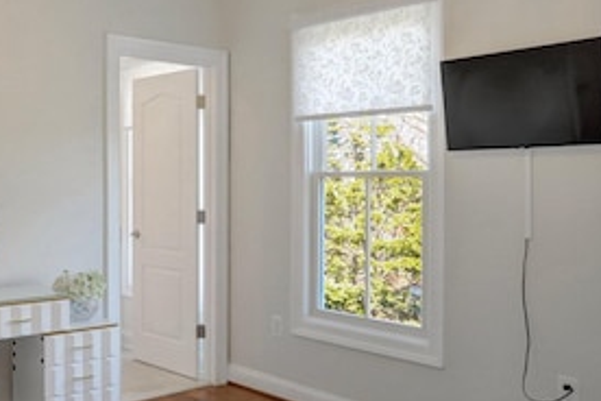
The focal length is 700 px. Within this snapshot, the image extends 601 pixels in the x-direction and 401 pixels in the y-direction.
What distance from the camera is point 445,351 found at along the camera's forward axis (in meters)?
3.61

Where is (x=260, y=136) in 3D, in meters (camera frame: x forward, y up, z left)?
(4.47, 0.40, 0.27)

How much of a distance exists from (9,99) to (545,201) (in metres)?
2.67

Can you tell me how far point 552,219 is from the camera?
326cm

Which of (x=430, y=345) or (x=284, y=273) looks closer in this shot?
(x=430, y=345)

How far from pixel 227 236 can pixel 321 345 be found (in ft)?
3.23

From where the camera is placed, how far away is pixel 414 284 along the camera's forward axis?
3.83m

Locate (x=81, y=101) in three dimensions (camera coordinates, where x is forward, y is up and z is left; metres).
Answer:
(3.86, 0.56, 1.25)

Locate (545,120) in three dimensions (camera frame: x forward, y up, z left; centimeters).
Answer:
(322, 34, -103)

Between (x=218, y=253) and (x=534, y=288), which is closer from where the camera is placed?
(x=534, y=288)

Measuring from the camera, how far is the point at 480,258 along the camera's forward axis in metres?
3.50

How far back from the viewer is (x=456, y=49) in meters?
3.54

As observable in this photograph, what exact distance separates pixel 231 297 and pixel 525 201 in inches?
81.1

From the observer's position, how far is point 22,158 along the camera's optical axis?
3.63 metres

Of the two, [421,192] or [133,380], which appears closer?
[421,192]

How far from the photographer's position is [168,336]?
486cm

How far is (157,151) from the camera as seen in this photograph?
16.1ft

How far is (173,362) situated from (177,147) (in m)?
1.50

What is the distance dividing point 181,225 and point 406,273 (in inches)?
64.2

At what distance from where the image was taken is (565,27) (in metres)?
3.21

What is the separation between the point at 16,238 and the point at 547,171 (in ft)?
8.63
